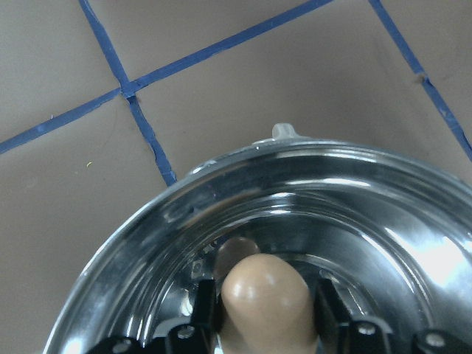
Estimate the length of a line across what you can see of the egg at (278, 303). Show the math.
True size ≈ 3.7 cm
Opposite edges: (223, 303), (313, 303)
Size in the image = 313 − 223 = 90 px
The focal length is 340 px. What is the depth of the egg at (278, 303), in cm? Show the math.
Distance = focal length × true size / size in the image = 340 × 3.7 / 90 = 14.0 cm
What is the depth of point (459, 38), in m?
0.315
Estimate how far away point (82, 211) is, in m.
0.274
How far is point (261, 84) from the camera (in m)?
0.299
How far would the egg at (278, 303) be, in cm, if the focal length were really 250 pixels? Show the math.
Distance = focal length × true size / size in the image = 250 × 3.7 / 90 = 10.3 cm
